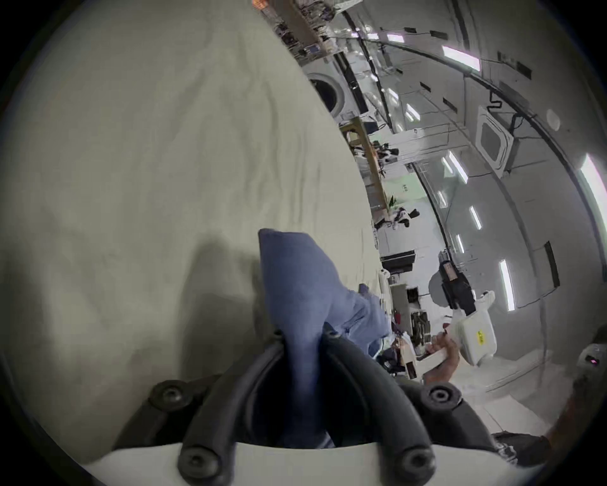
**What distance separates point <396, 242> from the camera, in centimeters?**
501.0 centimeters

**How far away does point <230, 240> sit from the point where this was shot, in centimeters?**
12.2 centimeters

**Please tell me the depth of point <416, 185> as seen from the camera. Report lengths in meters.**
4.713 meters

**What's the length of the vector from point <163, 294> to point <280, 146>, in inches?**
8.4 inches

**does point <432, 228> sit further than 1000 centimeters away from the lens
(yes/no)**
No

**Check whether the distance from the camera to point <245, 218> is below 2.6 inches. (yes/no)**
No

